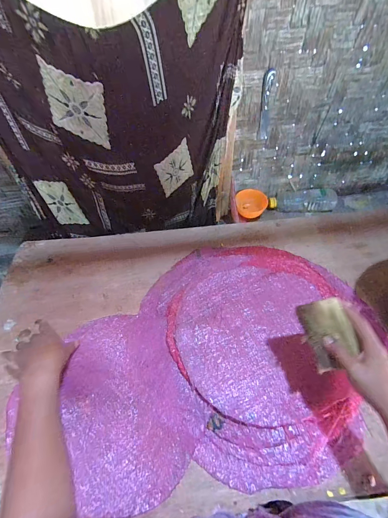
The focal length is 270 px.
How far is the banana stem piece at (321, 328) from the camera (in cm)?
43.0
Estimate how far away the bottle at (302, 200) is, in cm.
95.4
